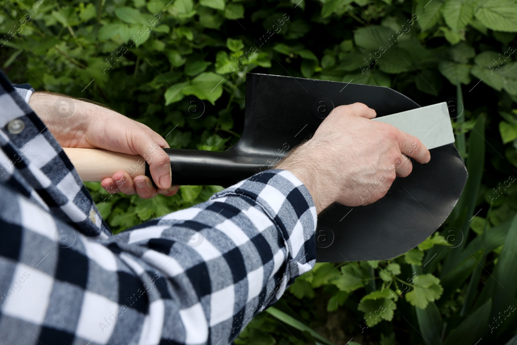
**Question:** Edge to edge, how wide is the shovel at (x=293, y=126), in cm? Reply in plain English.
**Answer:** The span of the shovel at (x=293, y=126) from edge to edge is 21.8 centimetres.

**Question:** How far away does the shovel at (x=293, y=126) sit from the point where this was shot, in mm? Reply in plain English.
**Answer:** The shovel at (x=293, y=126) lies at roughly 532 millimetres from the camera.

